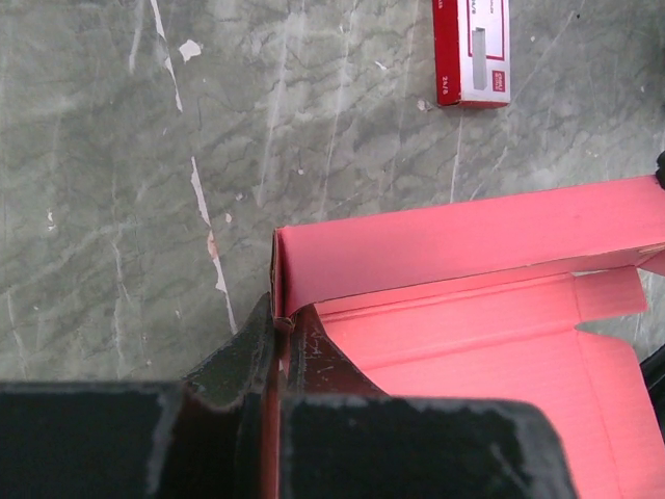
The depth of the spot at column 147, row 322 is 6.0 in.
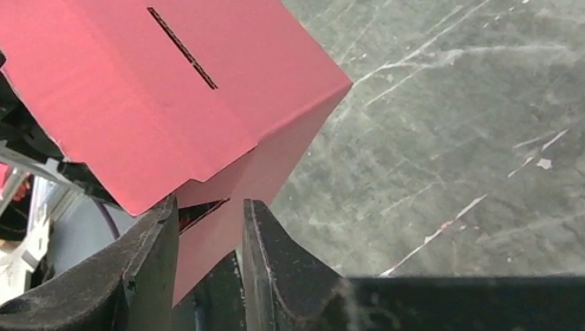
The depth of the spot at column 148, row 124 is 5.3 in.
